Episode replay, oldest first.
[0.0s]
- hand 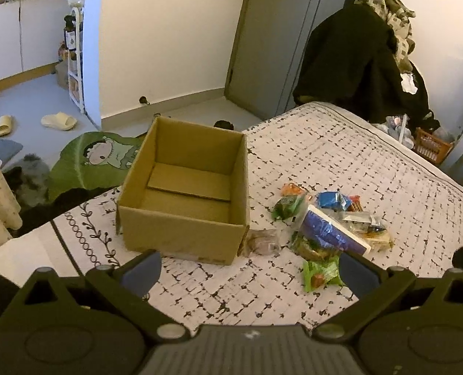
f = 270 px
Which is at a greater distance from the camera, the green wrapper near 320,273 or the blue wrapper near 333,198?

It's the blue wrapper.

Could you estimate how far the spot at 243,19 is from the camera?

148.0 centimetres or so.

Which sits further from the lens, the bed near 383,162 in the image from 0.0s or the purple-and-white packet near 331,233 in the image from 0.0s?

The bed is further.

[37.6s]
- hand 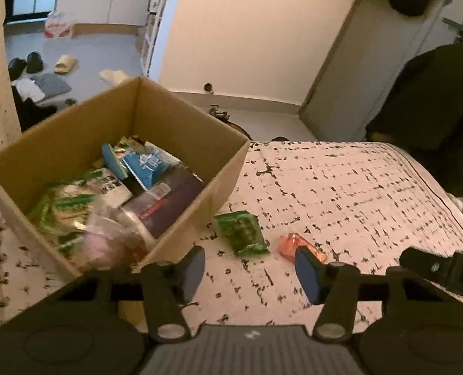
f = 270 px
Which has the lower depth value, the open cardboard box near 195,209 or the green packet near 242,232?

Closer: the open cardboard box

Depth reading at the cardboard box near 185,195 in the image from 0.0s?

43.5 centimetres.

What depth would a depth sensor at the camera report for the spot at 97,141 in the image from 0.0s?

About 121.3 centimetres from the camera.

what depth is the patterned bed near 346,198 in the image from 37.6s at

39.1 centimetres.

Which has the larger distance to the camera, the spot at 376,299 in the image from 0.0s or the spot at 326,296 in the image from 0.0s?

Farther: the spot at 326,296 in the image from 0.0s

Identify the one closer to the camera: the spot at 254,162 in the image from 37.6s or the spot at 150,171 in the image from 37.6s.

That would be the spot at 150,171 in the image from 37.6s.

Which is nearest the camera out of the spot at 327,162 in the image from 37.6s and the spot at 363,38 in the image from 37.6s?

The spot at 327,162 in the image from 37.6s.

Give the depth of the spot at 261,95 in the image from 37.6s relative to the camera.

146.3 centimetres from the camera.

